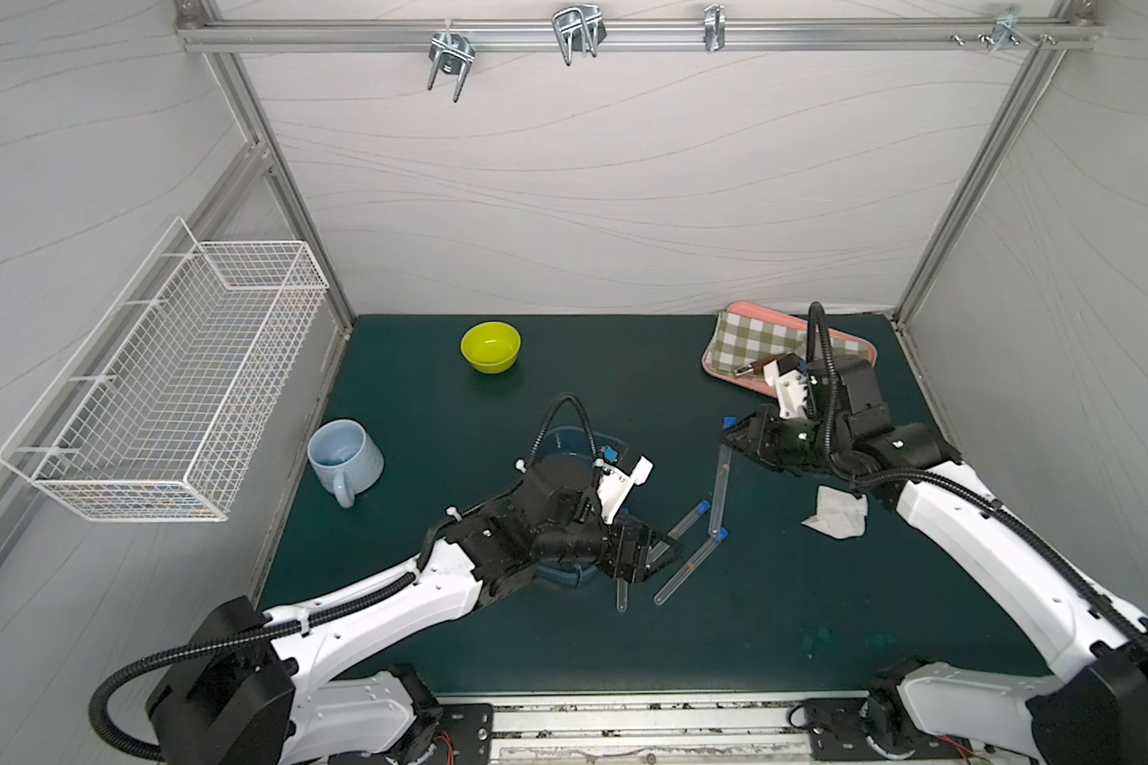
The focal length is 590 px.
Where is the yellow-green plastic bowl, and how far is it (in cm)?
(489, 347), 114.6 cm
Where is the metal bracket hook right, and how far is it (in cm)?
(1007, 27), 78.0 cm
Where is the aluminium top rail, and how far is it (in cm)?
(191, 36), 78.8 cm
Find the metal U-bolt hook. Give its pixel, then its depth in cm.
(451, 51), 80.8 cm
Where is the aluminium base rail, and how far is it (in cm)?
(530, 736), 76.4 cm
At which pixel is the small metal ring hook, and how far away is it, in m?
(714, 36), 0.794 m
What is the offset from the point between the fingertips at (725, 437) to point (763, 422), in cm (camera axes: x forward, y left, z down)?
-10.5, -2.4, -3.0
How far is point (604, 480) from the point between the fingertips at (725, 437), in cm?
19.8
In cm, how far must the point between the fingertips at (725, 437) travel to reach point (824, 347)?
23.3
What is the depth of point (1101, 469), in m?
0.786
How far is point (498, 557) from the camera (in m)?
0.582
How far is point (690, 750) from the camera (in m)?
0.742
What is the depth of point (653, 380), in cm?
115.1
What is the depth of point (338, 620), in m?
0.466
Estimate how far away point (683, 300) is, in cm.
122.3
